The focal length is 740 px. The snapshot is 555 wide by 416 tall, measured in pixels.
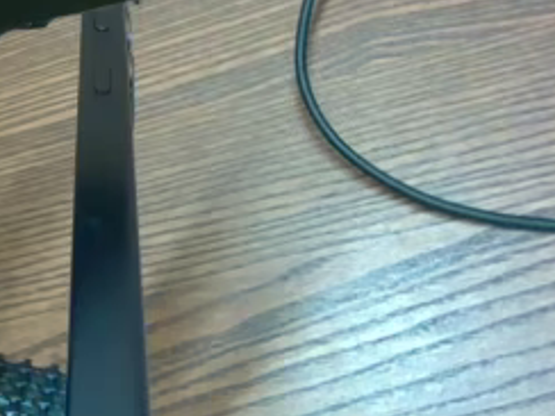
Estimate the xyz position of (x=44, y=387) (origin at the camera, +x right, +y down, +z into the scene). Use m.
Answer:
(-0.050, 0.038, 0.150)

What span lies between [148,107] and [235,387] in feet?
0.439

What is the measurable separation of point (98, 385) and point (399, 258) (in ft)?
0.783

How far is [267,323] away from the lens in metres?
0.298

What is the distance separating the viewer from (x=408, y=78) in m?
0.332

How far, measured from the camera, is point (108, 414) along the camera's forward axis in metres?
0.071

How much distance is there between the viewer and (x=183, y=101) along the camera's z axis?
0.339 meters

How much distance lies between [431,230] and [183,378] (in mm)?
114

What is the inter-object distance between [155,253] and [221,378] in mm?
61

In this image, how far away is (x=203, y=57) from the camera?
0.346 metres

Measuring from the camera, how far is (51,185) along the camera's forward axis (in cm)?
33.0

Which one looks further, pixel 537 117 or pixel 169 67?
pixel 169 67

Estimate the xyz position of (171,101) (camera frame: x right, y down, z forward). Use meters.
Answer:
(-0.049, -0.049, 0.339)

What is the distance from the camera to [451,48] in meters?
0.335

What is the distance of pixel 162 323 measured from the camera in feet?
0.991

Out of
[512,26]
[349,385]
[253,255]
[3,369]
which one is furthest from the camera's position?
[512,26]

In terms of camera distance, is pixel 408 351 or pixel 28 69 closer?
pixel 408 351

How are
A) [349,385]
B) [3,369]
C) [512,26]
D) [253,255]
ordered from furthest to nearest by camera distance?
1. [512,26]
2. [253,255]
3. [349,385]
4. [3,369]

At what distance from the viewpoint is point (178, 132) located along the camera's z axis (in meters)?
0.333

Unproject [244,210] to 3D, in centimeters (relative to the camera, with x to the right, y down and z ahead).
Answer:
(-1.5, 0.1, 31.7)

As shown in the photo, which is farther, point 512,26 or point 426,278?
point 512,26

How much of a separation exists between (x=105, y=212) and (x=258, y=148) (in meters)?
0.236

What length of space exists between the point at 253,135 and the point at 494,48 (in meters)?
0.104
